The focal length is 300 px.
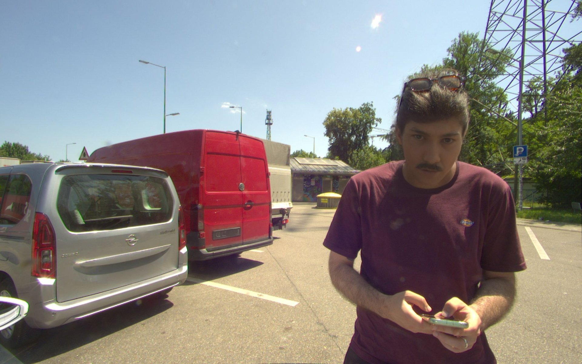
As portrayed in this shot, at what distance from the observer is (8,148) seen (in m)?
66.2

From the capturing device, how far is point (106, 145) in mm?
6922

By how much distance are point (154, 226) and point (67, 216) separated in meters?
0.91

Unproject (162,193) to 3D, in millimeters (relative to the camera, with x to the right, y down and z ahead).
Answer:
(-1665, 72, 3840)

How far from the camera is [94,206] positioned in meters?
3.05

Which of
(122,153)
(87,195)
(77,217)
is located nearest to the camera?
(77,217)

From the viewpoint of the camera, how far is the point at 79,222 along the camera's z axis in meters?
3.03

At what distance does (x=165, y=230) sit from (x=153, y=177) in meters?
0.65

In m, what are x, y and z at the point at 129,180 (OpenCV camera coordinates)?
(-1.88, -0.09, 3.47)

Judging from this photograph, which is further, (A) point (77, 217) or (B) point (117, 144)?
(B) point (117, 144)

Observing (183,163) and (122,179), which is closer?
(122,179)

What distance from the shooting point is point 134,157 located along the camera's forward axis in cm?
613

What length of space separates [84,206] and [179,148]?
2.19 m

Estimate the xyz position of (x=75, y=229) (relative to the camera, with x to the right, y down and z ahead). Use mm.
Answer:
(-2106, 388, 2900)

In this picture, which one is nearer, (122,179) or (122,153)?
(122,179)

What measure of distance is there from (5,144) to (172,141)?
8521cm

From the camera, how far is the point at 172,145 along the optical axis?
5405 mm

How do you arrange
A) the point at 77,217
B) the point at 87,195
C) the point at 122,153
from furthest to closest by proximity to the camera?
the point at 122,153
the point at 87,195
the point at 77,217

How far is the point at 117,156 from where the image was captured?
6619 millimetres

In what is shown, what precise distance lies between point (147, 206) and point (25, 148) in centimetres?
8792

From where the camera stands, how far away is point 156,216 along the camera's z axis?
11.7 ft

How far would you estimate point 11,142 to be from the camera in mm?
66596

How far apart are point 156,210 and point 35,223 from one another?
1.52 metres
